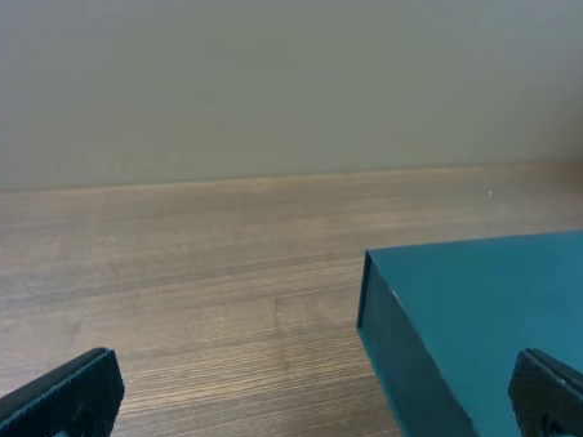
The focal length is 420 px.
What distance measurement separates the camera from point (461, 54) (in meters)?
0.606

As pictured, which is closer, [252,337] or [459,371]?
[459,371]

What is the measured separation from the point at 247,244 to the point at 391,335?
23.0 centimetres

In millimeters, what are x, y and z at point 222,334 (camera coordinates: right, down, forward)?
(-56, 96, 349)

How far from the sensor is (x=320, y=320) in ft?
1.190

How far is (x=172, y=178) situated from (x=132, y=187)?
5.5cm

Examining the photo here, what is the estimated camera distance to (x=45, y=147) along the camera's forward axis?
561 mm

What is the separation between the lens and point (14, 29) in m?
0.492

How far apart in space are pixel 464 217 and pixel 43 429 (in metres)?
0.533

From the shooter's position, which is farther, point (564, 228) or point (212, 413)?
point (564, 228)

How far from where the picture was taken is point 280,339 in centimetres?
34.3

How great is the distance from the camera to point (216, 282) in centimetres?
40.8

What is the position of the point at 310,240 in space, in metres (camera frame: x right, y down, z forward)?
(0.022, 0.025, 0.479)

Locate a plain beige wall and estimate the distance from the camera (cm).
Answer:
(292, 76), 57.6 cm

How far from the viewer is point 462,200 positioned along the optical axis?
57.9 centimetres

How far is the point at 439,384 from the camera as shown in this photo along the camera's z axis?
0.701 feet

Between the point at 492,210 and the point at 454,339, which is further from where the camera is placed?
the point at 492,210

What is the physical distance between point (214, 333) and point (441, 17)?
1.702 ft
